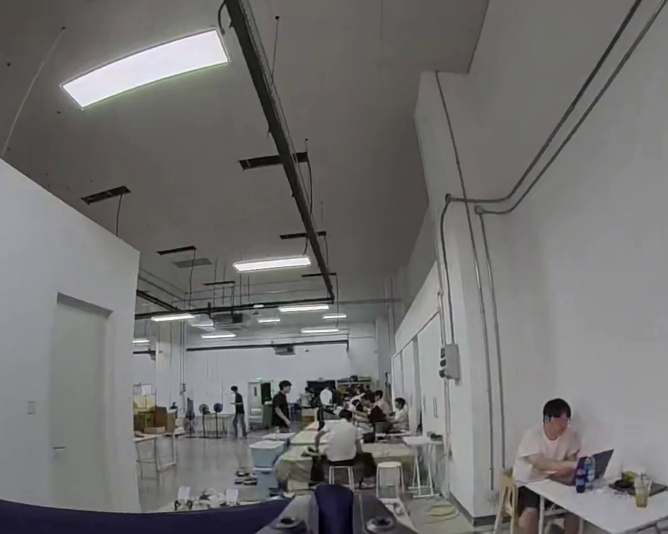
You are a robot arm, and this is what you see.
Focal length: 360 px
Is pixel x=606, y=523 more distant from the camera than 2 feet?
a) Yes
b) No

a)

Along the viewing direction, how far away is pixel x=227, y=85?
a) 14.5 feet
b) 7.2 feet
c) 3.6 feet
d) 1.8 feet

a)

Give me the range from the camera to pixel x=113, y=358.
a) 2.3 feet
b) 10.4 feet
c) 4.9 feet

b)

